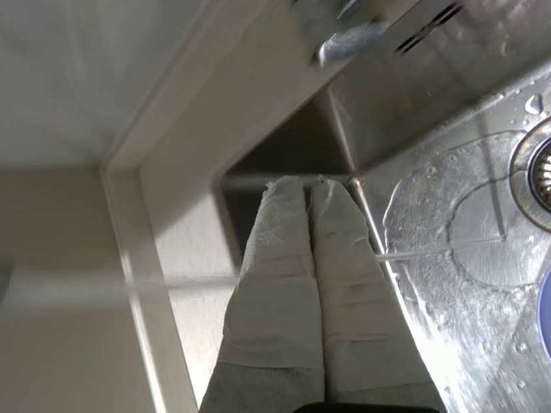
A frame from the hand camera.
Of the two, pixel (x=66, y=114) and pixel (x=446, y=4), the one nearest the camera is pixel (x=446, y=4).
Along the camera's viewing axis, pixel (x=158, y=52) is 41.2cm out.
The picture puts pixel (x=84, y=125) at a depth of 49.0cm.
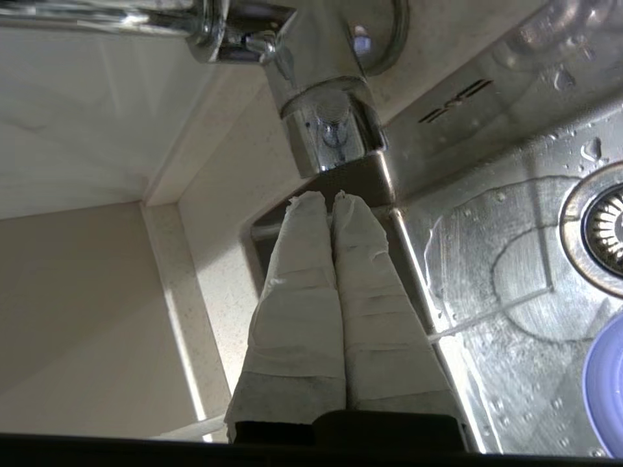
Along the camera's viewing axis, pixel (x=237, y=109) is 36.6cm out.
The picture puts pixel (x=570, y=274) at a depth of 39.5cm.
